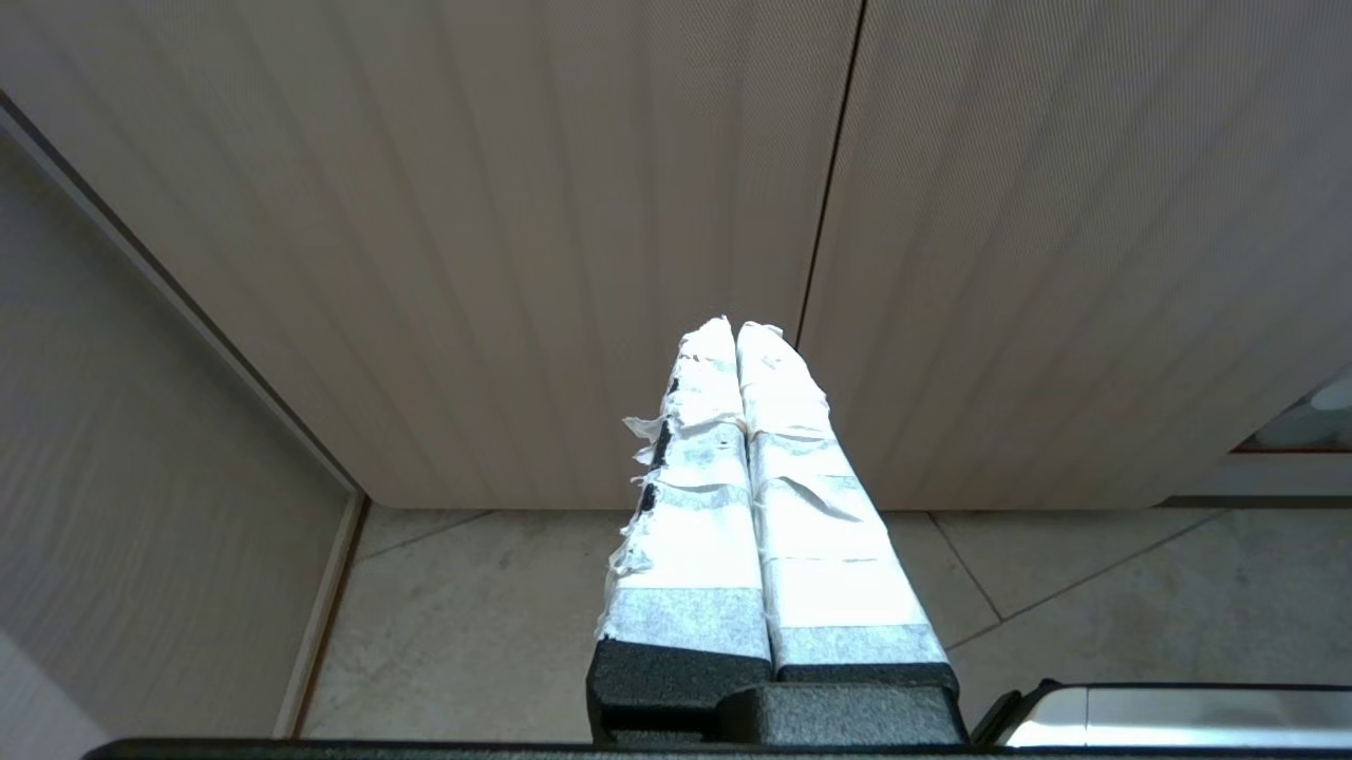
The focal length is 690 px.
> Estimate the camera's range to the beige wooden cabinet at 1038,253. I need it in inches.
16.5 inches
